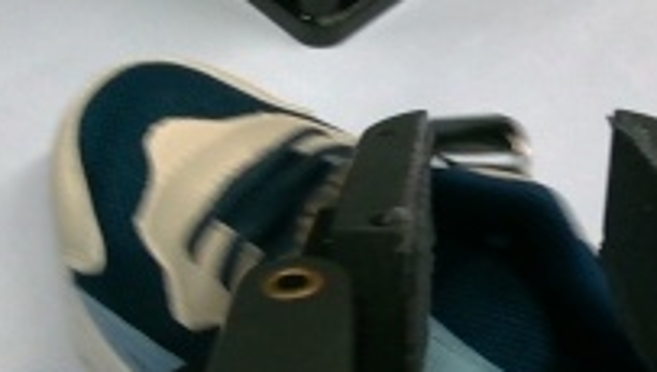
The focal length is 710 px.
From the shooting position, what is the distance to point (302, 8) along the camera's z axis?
0.274m

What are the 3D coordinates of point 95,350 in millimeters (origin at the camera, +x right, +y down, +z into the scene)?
(-63, 45, 214)

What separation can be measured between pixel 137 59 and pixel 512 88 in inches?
5.70

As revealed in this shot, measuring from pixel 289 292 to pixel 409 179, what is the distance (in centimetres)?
2.1

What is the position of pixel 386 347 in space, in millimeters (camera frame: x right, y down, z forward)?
(7, 17, 78)

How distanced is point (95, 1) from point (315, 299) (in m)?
0.254

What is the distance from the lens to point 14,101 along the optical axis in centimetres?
26.8

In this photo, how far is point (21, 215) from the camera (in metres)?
0.246

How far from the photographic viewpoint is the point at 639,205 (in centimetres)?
8.9

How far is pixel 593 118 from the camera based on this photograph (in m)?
0.267

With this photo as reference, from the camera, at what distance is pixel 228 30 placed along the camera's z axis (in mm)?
286

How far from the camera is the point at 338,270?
0.074 metres

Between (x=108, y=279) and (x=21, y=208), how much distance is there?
0.226ft

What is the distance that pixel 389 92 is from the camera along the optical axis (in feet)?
0.894

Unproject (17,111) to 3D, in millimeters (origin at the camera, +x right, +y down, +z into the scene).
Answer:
(-106, -27, 266)

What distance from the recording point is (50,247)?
240 mm
